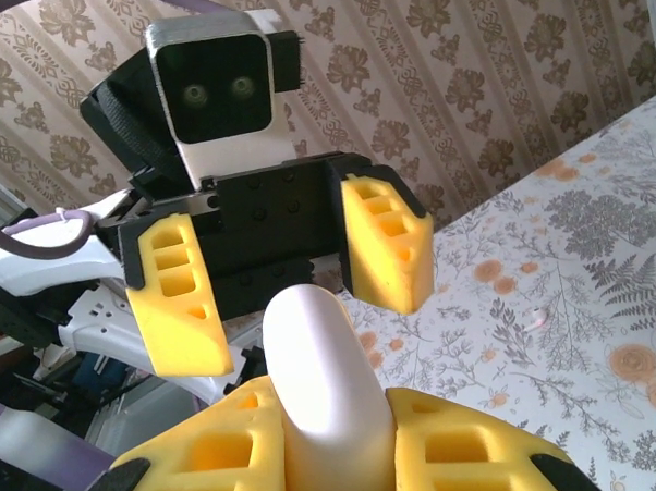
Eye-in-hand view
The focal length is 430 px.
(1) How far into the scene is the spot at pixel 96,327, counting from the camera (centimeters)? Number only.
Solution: 43.8
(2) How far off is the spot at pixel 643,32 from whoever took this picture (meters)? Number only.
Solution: 0.669
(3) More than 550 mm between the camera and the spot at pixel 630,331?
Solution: no
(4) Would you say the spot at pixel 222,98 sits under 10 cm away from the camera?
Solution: no
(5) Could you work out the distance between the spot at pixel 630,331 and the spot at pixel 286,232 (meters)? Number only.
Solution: 0.404
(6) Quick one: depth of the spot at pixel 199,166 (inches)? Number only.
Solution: 7.4
